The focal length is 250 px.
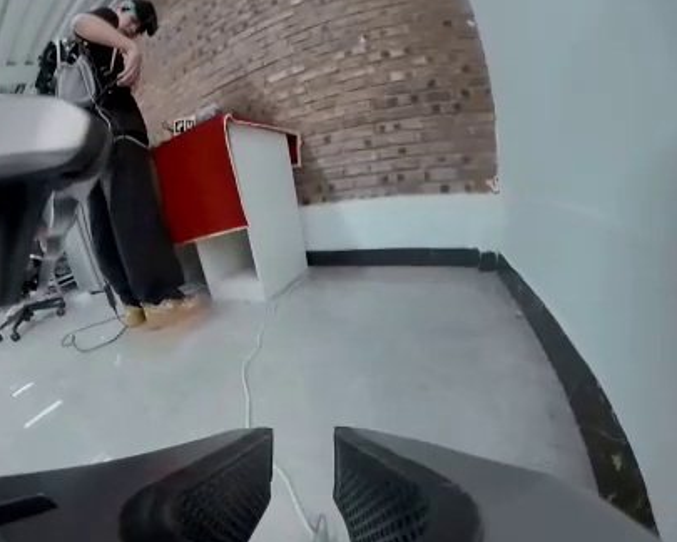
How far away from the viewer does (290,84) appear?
1.169 meters

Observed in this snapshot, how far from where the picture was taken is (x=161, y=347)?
692mm

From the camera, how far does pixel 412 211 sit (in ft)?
3.953

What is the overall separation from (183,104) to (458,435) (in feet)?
6.934

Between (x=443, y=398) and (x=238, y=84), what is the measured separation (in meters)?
1.724

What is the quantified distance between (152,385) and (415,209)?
1.239m

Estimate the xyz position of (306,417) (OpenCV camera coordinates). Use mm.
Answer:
(-55, 274, 424)

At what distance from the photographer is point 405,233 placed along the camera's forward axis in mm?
1235

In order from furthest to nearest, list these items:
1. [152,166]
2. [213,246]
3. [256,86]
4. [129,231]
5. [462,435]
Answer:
[256,86] → [213,246] → [152,166] → [129,231] → [462,435]

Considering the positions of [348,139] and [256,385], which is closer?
[256,385]

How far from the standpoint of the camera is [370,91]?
108.6 centimetres

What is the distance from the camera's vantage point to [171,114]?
141.0 cm

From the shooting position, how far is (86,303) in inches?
49.41

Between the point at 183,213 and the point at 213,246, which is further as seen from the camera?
the point at 213,246

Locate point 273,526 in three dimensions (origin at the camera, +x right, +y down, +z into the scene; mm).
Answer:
(-76, 337, 231)

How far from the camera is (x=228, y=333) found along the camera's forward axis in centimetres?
75.8

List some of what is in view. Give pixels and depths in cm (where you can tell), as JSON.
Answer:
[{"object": "red-and-white cabinet", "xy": [228, 198], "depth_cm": 82.2}, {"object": "white cable", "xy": [246, 382]}, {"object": "person", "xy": [121, 164], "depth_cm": 66.8}]

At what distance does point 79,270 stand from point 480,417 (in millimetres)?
2489
